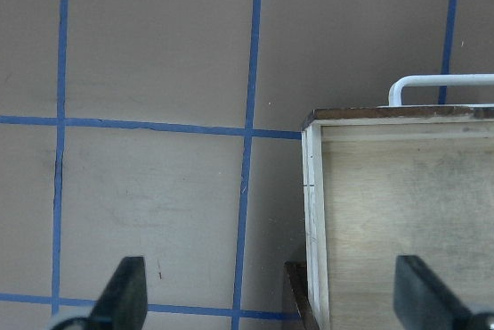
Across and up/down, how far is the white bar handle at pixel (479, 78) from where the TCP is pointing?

20.9 cm to the right; 6.4 cm up.

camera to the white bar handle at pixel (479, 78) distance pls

About 39.3 cm.

